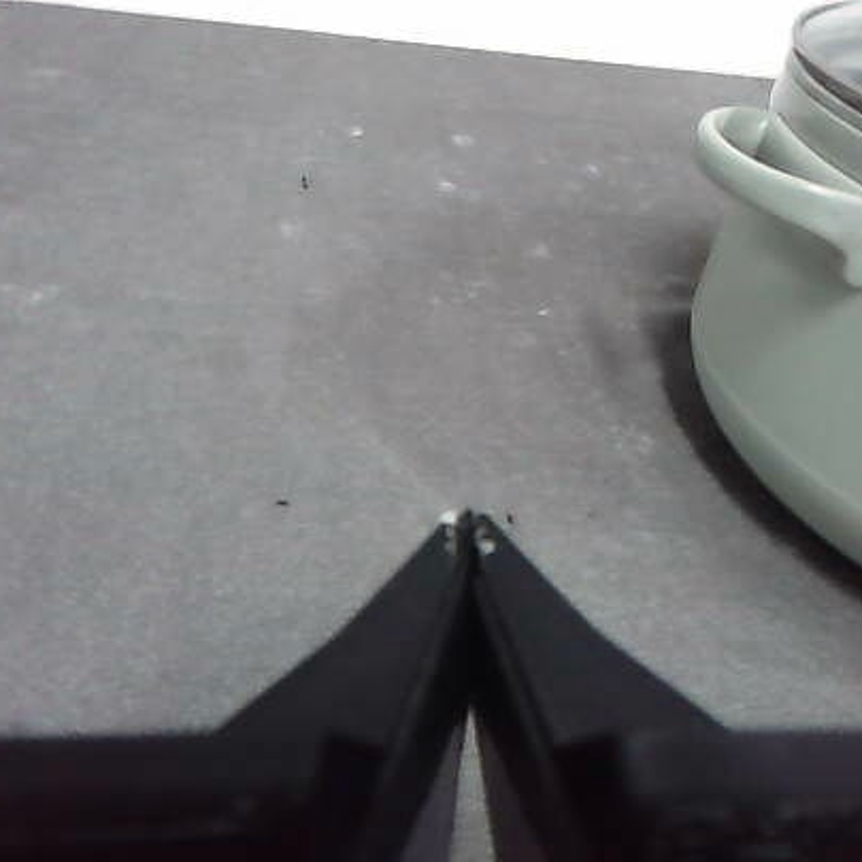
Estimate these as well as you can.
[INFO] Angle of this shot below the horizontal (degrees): 38
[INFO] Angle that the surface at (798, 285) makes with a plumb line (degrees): 8
